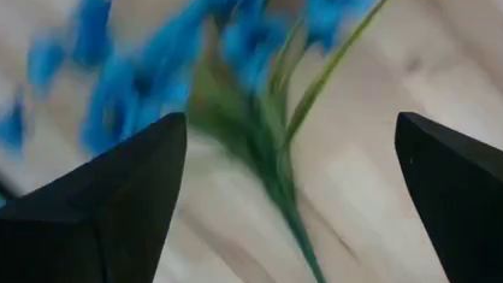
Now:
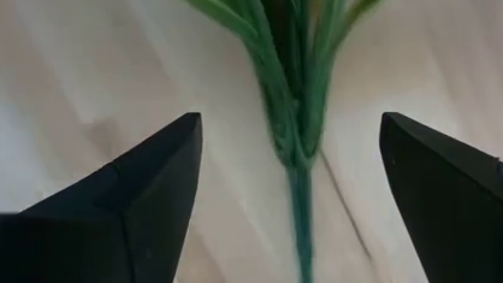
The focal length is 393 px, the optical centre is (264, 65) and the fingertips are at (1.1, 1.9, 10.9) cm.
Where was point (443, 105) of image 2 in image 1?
[365, 162]
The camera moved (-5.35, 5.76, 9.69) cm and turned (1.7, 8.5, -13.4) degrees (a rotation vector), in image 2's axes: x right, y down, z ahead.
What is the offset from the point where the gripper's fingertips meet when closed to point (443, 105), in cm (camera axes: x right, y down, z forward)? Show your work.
In image 1: (365, 162)
Lens distortion: small
Without the rotation = (365, 162) rotated by (-1.7, -8.5, 13.4) degrees = (280, 186)
Parallax in x = 280 - 443 = -163 px
Pixels from centre = 280 - 264 = 16 px
Depth = (focal length × move right - pixels from centre × move ahead) / parallax = (393 × (-5.35) - 16 × 9.69) / (-163) = (-2102.55 - 155.04) / (-163) = -2257.59 / (-163) = 13.9 cm
Right of the camera = (x - centre x) × depth / focal length = (443 - 264) × 13.9 / 393 = 6.3 cm
Down from the camera = (y - centre y) × depth / focal length = (105 - 65) × 13.9 / 393 = 1.4 cm
Offset = (right, down, depth) - fingertips = (6.3, 1.4, 13.9) - (1.1, 1.9, 10.9) = (5.2, -0.5, 3.0) cm
Between the fingers? no
